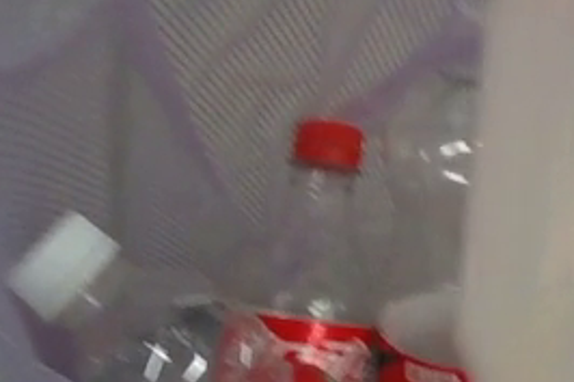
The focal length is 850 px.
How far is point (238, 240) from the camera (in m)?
0.379
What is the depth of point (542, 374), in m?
0.079
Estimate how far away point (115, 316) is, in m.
0.258
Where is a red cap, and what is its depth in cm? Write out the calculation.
Location: (326, 143)
Edge pixels: (294, 139), (362, 149)
Span in the image = √((362 − 294)² + (149 − 139)²) = 69 px
Actual span ≈ 2.9 cm
Depth = focal length × actual span ÷ span in the image = 850 × 2.9 ÷ 69 = 35.7 cm
